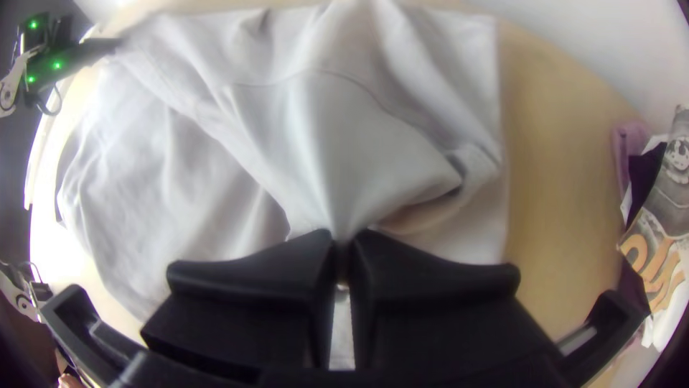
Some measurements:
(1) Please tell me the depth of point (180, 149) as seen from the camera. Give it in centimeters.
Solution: 17.2 cm
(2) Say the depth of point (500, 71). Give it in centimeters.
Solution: 18.4 cm
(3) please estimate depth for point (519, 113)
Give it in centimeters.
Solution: 17.4 cm
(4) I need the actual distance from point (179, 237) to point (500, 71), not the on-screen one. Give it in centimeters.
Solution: 30.6 cm
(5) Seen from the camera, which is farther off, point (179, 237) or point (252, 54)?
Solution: point (252, 54)
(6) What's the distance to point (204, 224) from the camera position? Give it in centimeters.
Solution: 15.2 cm
